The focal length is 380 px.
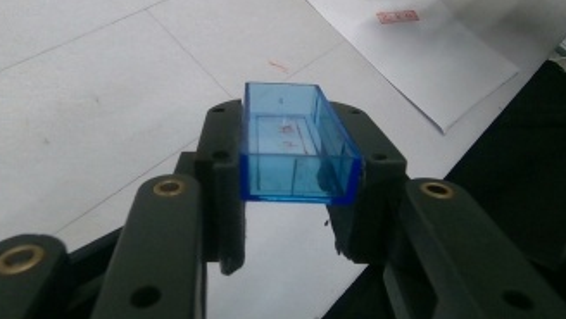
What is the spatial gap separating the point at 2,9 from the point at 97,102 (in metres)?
0.08

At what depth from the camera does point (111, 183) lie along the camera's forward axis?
174 millimetres

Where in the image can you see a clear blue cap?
(297,143)

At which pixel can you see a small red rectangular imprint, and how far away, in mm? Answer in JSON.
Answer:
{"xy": [396, 19], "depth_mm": 289}

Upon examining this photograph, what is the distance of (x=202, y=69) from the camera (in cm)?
22.0

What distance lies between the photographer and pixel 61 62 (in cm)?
19.7

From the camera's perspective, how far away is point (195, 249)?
61 millimetres

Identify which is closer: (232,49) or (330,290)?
(330,290)

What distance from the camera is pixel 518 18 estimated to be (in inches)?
13.09

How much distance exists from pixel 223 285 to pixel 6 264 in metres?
0.12

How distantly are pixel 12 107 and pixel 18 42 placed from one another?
0.04m

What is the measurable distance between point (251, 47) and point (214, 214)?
0.568 feet

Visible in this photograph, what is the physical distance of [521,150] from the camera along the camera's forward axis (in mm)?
270

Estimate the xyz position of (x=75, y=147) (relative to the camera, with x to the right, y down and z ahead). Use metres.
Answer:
(-0.102, -0.006, 0.177)

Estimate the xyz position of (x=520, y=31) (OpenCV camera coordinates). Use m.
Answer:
(0.195, -0.105, 0.324)

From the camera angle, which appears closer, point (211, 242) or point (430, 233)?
point (430, 233)

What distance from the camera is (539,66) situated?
309 mm

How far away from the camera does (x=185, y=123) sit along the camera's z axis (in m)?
0.20

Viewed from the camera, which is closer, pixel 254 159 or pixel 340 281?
pixel 254 159
